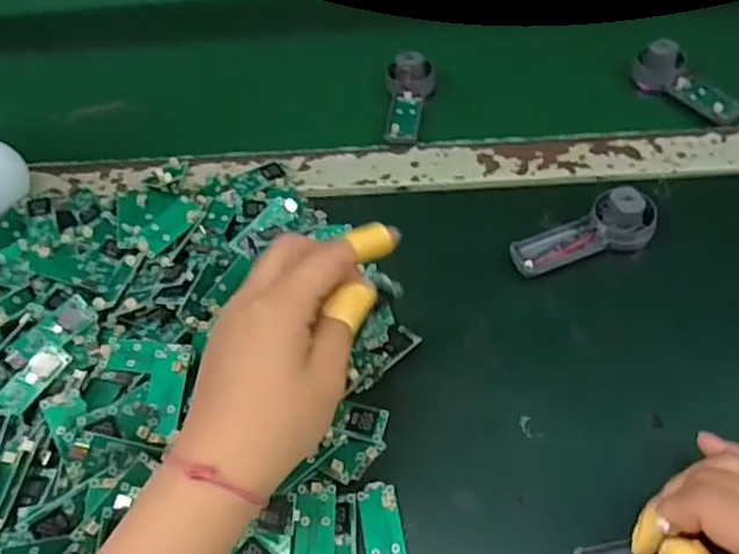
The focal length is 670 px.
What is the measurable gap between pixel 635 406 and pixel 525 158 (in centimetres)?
19.3

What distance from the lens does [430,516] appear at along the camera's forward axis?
32.8 centimetres

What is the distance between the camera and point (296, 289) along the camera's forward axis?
0.927ft

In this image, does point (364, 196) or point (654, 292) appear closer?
point (654, 292)

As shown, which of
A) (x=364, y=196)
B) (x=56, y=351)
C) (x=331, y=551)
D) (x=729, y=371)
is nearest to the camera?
(x=331, y=551)

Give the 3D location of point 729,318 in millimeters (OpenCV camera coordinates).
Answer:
(212, 24, 379)

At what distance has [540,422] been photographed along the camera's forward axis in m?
0.35

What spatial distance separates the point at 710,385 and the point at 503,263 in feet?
0.45

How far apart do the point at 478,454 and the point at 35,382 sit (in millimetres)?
249

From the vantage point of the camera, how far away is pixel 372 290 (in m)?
0.31

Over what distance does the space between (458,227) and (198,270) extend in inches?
6.45

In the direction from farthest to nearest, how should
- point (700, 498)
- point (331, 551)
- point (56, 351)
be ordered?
1. point (56, 351)
2. point (331, 551)
3. point (700, 498)

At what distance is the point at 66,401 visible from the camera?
0.35 m

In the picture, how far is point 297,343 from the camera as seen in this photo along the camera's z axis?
27.8cm

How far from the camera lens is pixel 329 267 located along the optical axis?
0.29 metres

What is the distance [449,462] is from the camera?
343 mm

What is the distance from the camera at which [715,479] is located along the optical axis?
0.860 ft

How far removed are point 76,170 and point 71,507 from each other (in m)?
0.28

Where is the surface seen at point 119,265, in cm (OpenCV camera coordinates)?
(-15.5, -0.7, 42.8)

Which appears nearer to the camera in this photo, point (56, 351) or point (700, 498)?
point (700, 498)

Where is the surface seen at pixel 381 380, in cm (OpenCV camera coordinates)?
(0.7, 5.8, 37.1)

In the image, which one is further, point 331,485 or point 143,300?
point 143,300

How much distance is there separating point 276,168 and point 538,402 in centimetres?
24.6
